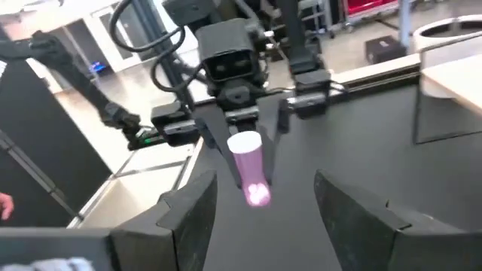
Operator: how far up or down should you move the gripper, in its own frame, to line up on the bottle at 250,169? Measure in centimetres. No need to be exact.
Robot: Down: 4 centimetres.
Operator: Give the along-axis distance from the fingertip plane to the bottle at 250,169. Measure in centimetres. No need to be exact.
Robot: 8 centimetres.
